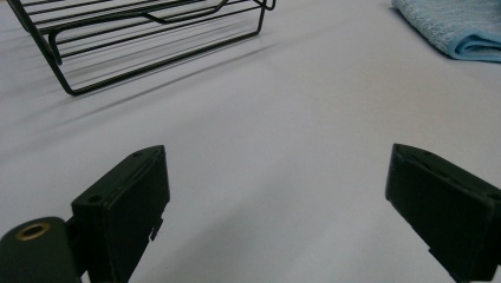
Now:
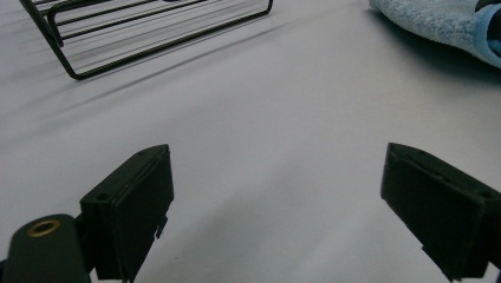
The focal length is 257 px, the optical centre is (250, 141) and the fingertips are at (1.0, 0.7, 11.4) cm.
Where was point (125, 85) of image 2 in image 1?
[120, 101]
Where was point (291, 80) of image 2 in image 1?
[280, 97]
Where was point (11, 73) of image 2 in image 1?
[7, 89]
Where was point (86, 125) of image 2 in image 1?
[81, 139]
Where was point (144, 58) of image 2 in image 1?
[139, 75]
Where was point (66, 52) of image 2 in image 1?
[63, 69]
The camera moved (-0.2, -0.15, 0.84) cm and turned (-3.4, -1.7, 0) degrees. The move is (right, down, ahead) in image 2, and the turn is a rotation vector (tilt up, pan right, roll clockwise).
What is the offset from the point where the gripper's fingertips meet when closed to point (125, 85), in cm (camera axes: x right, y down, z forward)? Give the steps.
Same point in image 1: (120, 101)
Lens distortion: small
With the camera's turn undone = (120, 101) rotated by (3.4, 1.7, 0) degrees = (128, 86)
Shift in x = 128 - 125 = 3 px, too small to triangulate
Estimated depth: about 19.2 cm
Right of the camera = (x - centre x) * depth / focal length = (125 - 250) * 19.2 / 257 = -9.3 cm
Down from the camera = (y - centre y) * depth / focal length = (85 - 141) * 19.2 / 257 = -4.2 cm
Offset = (right, down, depth) - fingertips = (-9.3, -4.2, 19.2) - (1.0, 0.7, 11.4) = (-10.3, -4.9, 7.8) cm
Between the fingers? no
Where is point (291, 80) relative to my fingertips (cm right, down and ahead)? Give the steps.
Same point in image 1: (280, 97)
Lens distortion: small
With the camera's turn undone = (280, 97) rotated by (3.4, 1.7, 0) degrees = (288, 81)
Shift in x = 288 - 291 = -3 px, too small to triangulate
Estimated depth: about 21.1 cm
Right of the camera = (x - centre x) * depth / focal length = (291 - 250) * 21.1 / 257 = 3.4 cm
Down from the camera = (y - centre y) * depth / focal length = (80 - 141) * 21.1 / 257 = -5.0 cm
Offset = (right, down, depth) - fingertips = (3.4, -5.0, 21.1) - (1.0, 0.7, 11.4) = (2.4, -5.7, 9.7) cm
Between the fingers? no
